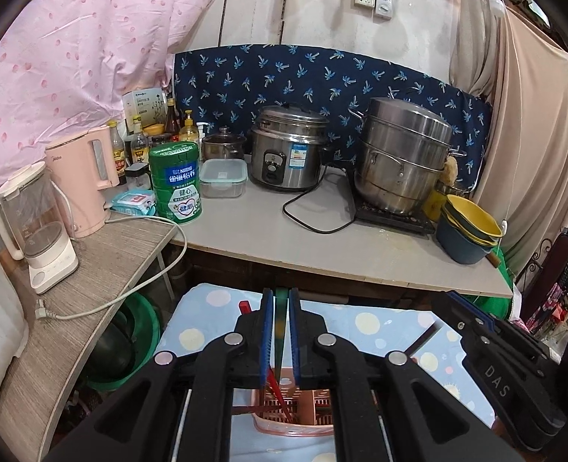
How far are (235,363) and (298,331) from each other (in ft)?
0.096

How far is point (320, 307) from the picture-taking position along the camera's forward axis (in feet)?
1.442

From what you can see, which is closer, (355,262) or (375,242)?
(355,262)

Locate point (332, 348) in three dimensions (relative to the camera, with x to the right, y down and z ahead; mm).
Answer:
(17, 42, 72)

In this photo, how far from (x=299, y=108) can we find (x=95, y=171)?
0.639 m

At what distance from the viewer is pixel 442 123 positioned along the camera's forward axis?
447mm

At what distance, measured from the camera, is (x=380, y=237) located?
1.993ft

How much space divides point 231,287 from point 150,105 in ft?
2.673

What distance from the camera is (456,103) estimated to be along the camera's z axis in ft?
2.150

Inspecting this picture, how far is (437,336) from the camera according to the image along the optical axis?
14.98 inches

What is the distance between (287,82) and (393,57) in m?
0.510

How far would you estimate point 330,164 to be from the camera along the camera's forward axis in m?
0.993

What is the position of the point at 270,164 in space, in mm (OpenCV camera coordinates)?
(-40, -202, 673)

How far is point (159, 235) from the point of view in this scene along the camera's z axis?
0.456 metres

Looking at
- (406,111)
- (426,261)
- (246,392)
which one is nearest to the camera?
(246,392)

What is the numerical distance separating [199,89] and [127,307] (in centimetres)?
90.9

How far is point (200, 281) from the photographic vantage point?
75.9 cm

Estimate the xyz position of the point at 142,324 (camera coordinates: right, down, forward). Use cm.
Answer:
(-41.5, 27.2, 53.7)

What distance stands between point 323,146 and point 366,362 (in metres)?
0.693

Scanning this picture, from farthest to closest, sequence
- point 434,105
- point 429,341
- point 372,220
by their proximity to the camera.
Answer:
point 434,105 > point 372,220 > point 429,341

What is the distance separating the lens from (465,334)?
0.099 m

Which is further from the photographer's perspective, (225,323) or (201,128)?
(201,128)

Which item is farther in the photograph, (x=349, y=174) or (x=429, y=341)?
(x=349, y=174)
